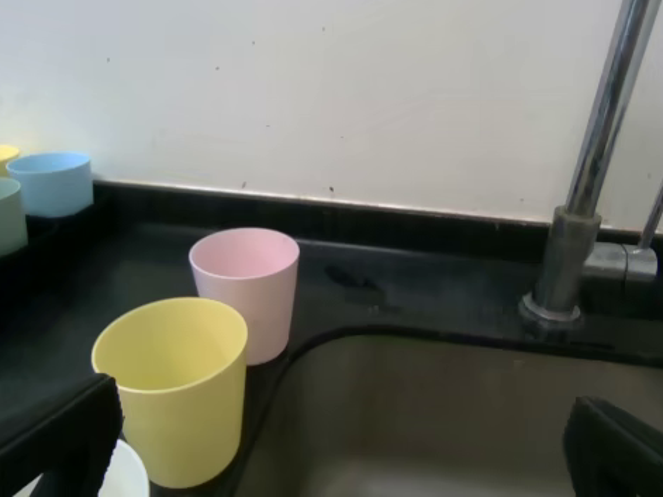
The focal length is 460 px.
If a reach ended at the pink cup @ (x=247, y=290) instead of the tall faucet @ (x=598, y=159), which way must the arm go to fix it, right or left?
Right

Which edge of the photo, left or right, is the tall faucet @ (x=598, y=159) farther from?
Left

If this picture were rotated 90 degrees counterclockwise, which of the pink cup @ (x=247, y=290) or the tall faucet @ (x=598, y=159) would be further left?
The tall faucet

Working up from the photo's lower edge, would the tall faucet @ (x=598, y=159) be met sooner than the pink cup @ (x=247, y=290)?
No

